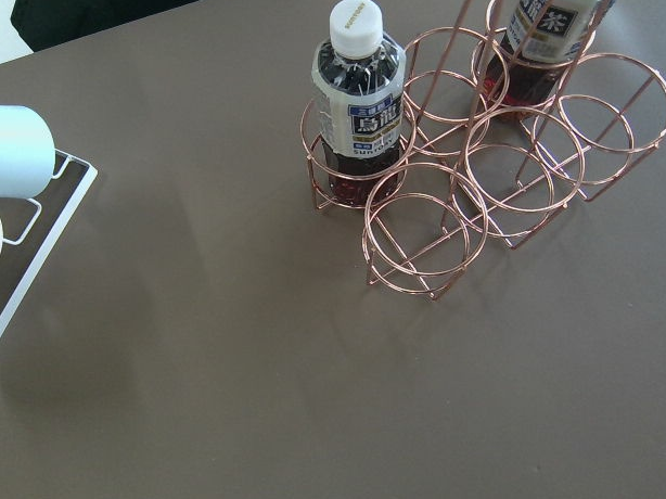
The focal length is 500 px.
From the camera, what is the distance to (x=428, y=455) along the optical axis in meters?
0.419

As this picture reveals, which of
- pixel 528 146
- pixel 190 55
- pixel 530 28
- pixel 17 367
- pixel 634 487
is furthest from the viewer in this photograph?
pixel 190 55

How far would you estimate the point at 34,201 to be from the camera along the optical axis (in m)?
0.482

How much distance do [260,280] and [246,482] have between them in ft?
0.563

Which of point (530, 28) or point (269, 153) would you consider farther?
point (269, 153)

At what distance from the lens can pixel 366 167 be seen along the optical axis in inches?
15.61

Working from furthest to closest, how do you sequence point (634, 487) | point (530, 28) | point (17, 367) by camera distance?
point (17, 367) → point (634, 487) → point (530, 28)

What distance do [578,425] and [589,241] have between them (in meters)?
0.165

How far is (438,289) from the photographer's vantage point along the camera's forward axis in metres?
0.453

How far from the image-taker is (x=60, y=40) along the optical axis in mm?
570

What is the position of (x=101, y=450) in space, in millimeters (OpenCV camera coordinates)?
(-197, 171, 425)

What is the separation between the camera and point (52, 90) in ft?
1.733

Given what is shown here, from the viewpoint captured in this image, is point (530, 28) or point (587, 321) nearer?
point (530, 28)

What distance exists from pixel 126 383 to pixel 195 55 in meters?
0.339

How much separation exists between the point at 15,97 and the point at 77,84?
0.216 feet

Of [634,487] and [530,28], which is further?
[634,487]

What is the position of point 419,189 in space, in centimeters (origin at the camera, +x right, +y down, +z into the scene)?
(8.3, -5.8, 48.8)

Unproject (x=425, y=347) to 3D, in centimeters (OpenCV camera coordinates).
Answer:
(8.2, 8.7, 44.5)

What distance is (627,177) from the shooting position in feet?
1.597

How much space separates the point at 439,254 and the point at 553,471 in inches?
8.01

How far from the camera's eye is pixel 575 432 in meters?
0.422

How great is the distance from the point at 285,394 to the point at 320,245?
0.138 metres

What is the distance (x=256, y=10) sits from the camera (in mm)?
552
